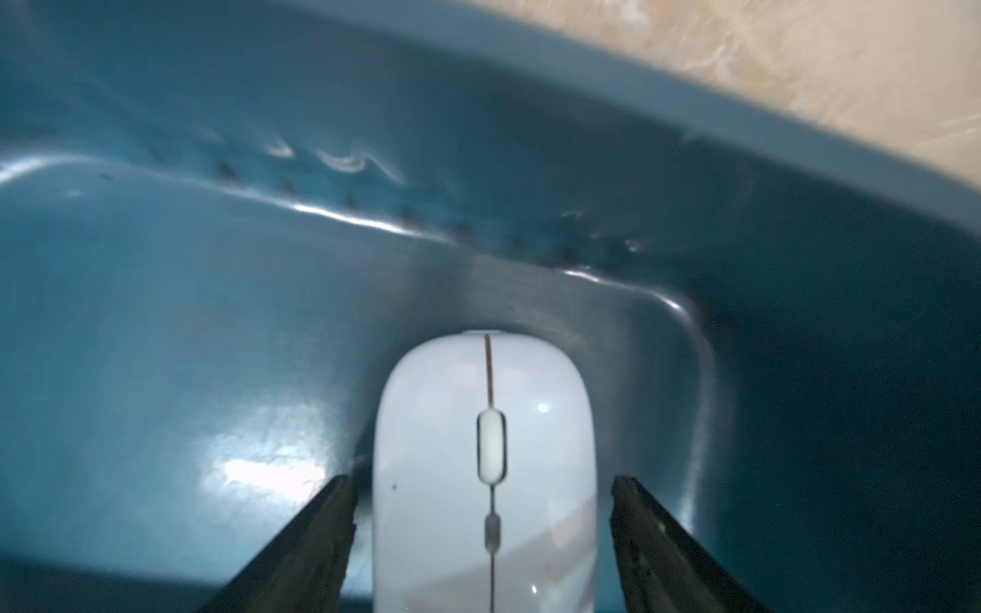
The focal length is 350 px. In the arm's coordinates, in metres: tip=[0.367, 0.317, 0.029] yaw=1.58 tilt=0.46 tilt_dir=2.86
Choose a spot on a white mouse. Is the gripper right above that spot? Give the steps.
White mouse: pixel (482, 450)
Spot straight below the gripper: (487, 500)
Error right in the image ~ -0.004 m
Error up in the image ~ 0.020 m
Image right, in the arm's axes = (cos(yaw), sin(yaw)) = (cos(1.58), sin(1.58)) = (-0.009, 1.000)
Image up, in the arm's axes = (-sin(yaw), cos(yaw)) = (-1.000, -0.009)
Move = error right * image right + error up * image up = -0.004 * (-0.009, 1.000) + 0.020 * (-1.000, -0.009) = (-0.020, -0.004) m
Goal = tip + move = (0.367, 0.317) + (-0.020, -0.004) = (0.347, 0.313) m
Distance to move = sqrt((-0.020)**2 + (-0.004)**2) = 0.02040 m
Lined up (within 0.02 m)? 0.02040 >= 0.02, so no
